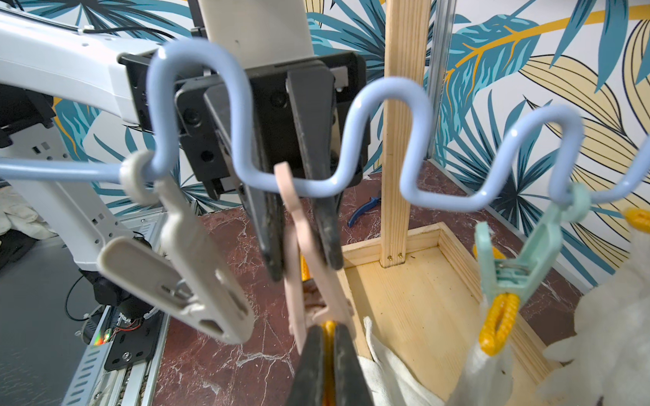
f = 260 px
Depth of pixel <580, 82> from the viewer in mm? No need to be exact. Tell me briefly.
Estimated at 409 millimetres.
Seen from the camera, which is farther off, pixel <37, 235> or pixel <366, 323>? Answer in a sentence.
Pixel <37, 235> is deeper.
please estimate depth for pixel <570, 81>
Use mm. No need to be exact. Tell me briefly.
Roughly 423 millimetres from the viewpoint.
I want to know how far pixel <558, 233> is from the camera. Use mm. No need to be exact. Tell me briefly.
Close to 110 millimetres.
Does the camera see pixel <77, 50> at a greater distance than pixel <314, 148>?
yes
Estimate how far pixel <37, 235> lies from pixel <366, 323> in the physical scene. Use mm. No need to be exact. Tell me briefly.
Close to 841 millimetres.
